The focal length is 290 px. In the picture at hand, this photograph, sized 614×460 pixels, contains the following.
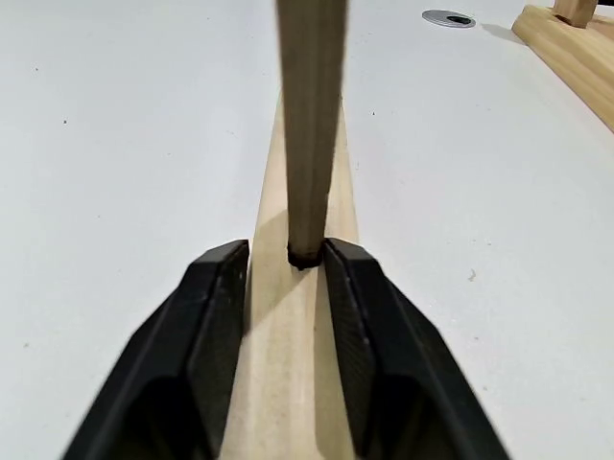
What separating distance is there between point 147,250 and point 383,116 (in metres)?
0.159

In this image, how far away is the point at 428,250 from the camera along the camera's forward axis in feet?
0.403

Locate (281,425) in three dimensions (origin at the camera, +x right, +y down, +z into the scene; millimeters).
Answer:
(-5, 48, 75)

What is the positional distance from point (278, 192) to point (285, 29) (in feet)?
0.225

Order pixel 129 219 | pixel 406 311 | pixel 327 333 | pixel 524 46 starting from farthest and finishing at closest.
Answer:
pixel 524 46, pixel 129 219, pixel 327 333, pixel 406 311

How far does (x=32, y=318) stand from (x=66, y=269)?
20 millimetres

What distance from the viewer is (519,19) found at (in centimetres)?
29.6

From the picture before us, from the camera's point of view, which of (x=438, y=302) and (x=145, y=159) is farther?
(x=145, y=159)

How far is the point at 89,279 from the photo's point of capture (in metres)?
0.108

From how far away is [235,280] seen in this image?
81mm

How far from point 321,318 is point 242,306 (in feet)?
0.080

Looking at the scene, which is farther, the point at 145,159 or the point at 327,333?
the point at 145,159

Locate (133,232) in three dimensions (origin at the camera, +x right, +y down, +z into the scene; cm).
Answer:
(-7.0, -0.3, 12.2)

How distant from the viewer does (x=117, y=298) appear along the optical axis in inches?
4.13

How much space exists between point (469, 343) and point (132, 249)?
0.429ft

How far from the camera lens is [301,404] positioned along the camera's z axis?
77mm

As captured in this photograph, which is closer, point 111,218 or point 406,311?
point 406,311

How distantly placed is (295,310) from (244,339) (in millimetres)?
18

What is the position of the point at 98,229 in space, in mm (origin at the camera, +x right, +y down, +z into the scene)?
(-85, -4, 122)

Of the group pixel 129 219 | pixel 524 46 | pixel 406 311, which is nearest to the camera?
pixel 406 311

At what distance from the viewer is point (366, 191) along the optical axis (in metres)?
0.143

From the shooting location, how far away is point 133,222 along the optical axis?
0.125 metres

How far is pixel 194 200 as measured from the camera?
0.442ft
